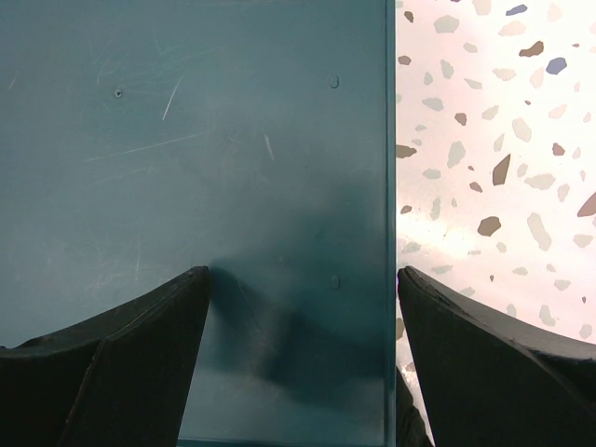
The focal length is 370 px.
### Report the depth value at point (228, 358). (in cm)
15.2 centimetres

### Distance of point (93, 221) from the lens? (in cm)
15.7 centimetres

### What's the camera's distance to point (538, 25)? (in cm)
28.3 centimetres

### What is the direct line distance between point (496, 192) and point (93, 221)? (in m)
0.280 metres

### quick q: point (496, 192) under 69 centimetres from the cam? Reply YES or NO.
YES

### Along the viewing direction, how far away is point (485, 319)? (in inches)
3.5 inches

